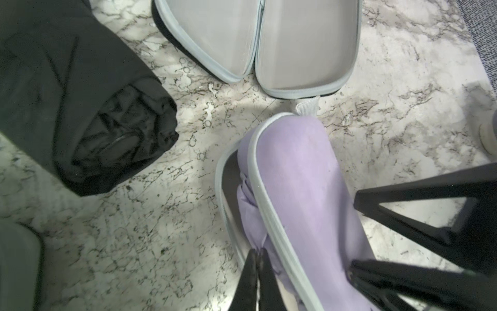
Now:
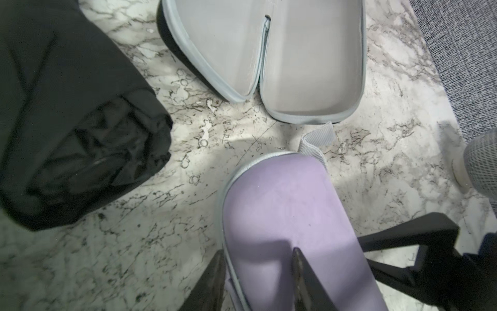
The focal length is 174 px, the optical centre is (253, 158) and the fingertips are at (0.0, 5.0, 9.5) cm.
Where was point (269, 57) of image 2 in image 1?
[264, 37]
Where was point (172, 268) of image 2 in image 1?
[188, 229]
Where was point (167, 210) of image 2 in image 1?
[180, 182]
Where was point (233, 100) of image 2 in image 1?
[230, 81]
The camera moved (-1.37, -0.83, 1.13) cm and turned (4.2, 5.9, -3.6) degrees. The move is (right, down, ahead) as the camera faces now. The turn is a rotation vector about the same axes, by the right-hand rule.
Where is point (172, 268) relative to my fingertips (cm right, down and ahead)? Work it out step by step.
In image 1: (188, 229)
Lens distortion: small
Corrected for the turn = (188, 229) rotated by (-4.2, -5.9, 3.6) degrees = (159, 243)
Disparity in y = 243 - 268 = -25 px
Pixels from centre = 243 - 158 = 85 px
Depth = (focal length * move down - pixels from centre * move ahead) / disparity = (174 * (-0.83) - 85 * 1.13) / (-25) = (-144.42 - 96.05) / (-25) = -240.47 / (-25) = 9.6 cm
Right of the camera: about -4.5 cm
Down from the camera: about 5.7 cm
From the fingertips = (right, down, depth) - fingertips = (-4.5, 5.7, 9.6) - (0.0, 5.0, 9.5) = (-4.5, 0.7, 0.1) cm
Would the fingertips close on that exact spot? maybe
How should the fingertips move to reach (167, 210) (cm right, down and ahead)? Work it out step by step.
In image 1: (180, 182)
Lens distortion: small, but non-square pixels can throw off triangulation
Depth by eye: about 10.7 cm
Right of the camera: about -5.3 cm
Down from the camera: about 3.0 cm
From the fingertips = (right, down, depth) - fingertips = (-5.3, 3.0, 10.7) - (0.0, 5.0, 9.5) = (-5.3, -2.0, 1.2) cm
Would the fingertips close on that exact spot? no
